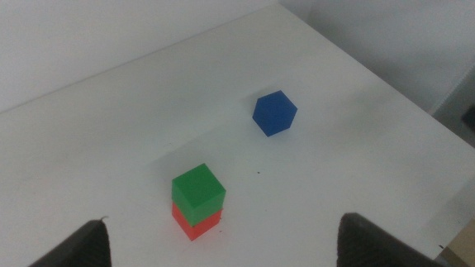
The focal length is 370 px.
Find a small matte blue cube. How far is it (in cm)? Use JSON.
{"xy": [275, 110], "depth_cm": 62.1}
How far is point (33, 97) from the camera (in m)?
0.680
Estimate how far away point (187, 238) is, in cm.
54.2
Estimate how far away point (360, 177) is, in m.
0.628
